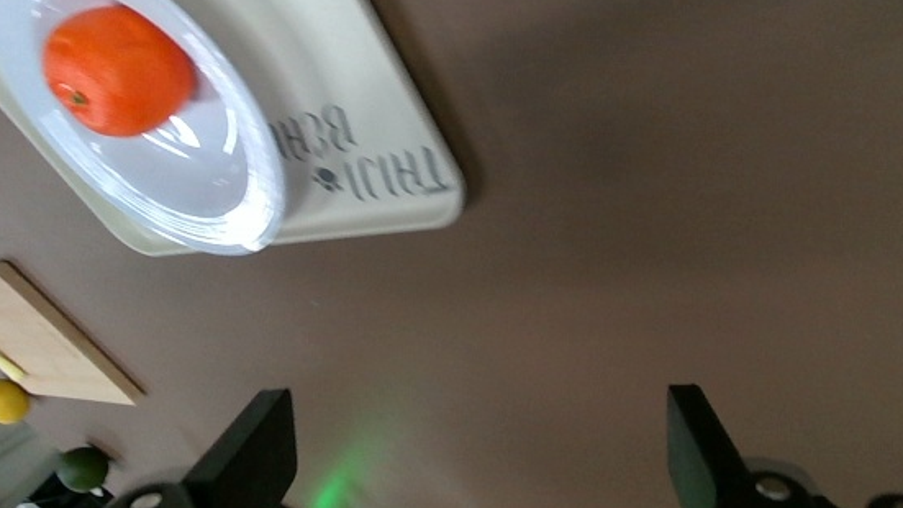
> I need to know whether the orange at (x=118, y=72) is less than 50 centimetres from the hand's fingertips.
yes
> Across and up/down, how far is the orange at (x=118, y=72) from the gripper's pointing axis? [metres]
left by 0.208 metres and up by 0.088 metres
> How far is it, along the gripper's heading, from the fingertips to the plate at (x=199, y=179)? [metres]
0.306 metres
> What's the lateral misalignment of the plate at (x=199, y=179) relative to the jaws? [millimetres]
left by 226 millimetres
